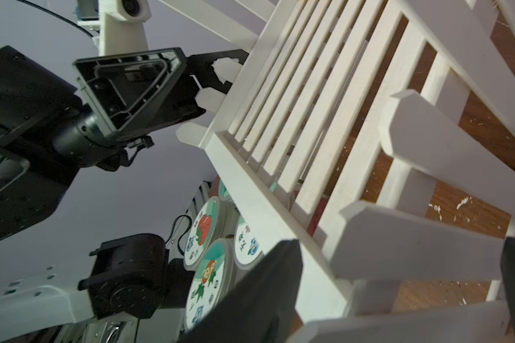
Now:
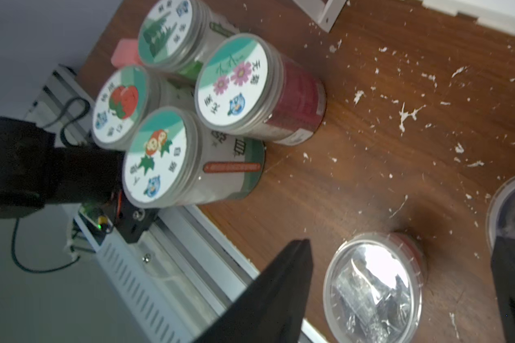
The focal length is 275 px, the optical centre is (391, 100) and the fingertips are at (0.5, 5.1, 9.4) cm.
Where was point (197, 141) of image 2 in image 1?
[226, 277]
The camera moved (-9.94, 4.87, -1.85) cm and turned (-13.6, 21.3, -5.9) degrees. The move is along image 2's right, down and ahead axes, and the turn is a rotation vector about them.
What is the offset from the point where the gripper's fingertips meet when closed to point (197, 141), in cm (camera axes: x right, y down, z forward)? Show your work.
Same point in image 1: (226, 277)
Lens distortion: small
Without the rotation = (226, 277) rotated by (13.6, -21.3, 5.9) degrees = (56, 215)
Disparity in x = 56 - 197 = -141 px
Pixels from centre = 56 - 391 = -335 px
Depth = (focal length * move right - pixels from centre * move ahead) / disparity = (275 * (-9.94) - (-335) * (-1.85)) / (-141) = (-2733.5 - 619.75) / (-141) = -3353.25 / (-141) = 23.8 cm
Right of the camera: about -17.0 cm
Down from the camera: about 3.3 cm
From the fingertips = (right, down, depth) - fingertips = (-17.0, 3.3, 23.8) - (0.5, 5.1, 9.4) = (-17.5, -1.8, 14.4) cm
Is that point where the fingertips would close? no
